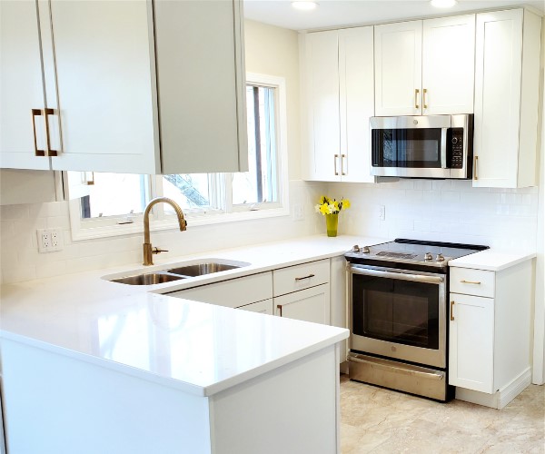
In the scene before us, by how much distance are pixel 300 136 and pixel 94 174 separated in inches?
67.4

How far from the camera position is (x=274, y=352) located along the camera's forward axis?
1873mm

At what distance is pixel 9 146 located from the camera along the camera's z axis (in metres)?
2.42

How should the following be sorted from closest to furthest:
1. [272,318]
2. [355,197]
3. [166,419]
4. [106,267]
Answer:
[166,419]
[272,318]
[106,267]
[355,197]

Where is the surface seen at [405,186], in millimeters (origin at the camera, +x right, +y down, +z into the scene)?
(953, -290, 4477)

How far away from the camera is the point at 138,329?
2.16 m

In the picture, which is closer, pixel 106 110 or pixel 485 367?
pixel 106 110

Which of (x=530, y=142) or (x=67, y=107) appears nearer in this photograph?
(x=67, y=107)

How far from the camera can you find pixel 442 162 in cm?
387

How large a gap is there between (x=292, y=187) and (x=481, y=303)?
5.45 feet

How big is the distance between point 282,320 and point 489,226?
2363 millimetres

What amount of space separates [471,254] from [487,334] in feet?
1.77

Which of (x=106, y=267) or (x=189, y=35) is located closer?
(x=189, y=35)

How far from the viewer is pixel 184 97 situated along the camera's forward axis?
1810mm

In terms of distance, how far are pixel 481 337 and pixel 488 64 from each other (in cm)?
161

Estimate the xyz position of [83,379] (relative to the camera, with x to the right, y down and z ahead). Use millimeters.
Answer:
(-607, 488, 2004)

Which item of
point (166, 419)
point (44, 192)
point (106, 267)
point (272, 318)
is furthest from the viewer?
point (106, 267)

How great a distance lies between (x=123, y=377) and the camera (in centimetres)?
188

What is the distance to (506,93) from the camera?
12.1 ft

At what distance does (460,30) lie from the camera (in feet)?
12.5

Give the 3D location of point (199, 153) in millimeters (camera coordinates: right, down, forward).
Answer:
(-218, -218, 1867)

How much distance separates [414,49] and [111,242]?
2.24 m

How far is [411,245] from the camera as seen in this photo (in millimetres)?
4320
